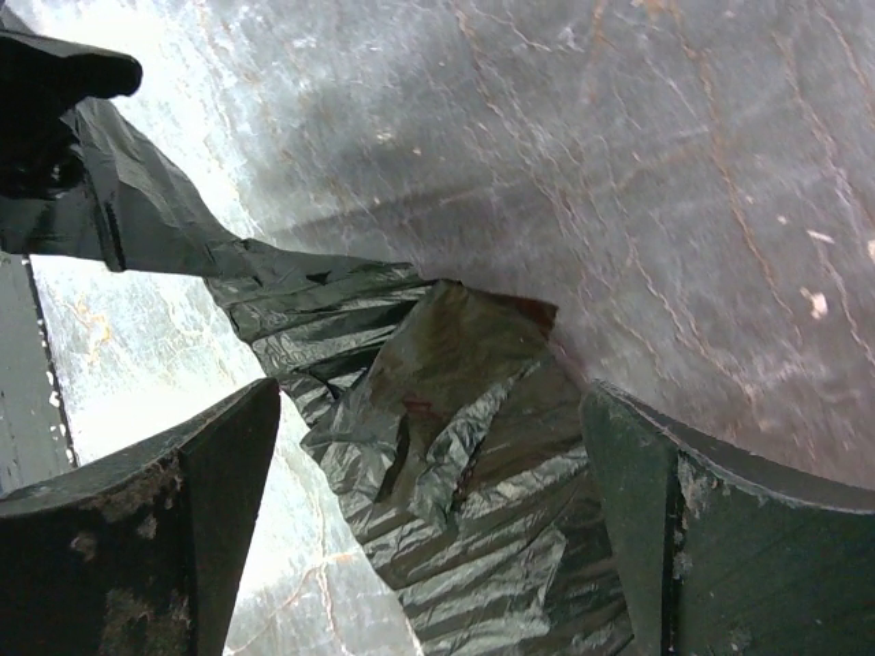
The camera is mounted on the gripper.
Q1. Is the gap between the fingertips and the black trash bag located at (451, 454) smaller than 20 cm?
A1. yes

